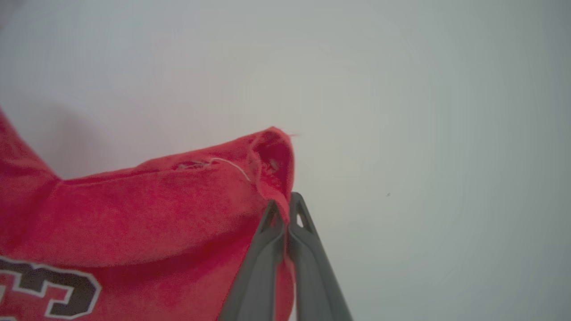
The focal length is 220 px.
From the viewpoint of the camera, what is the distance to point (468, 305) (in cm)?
20.8

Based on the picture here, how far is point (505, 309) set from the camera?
0.672ft

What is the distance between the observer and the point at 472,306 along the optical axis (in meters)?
0.21

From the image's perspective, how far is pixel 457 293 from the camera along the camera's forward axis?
0.21 m
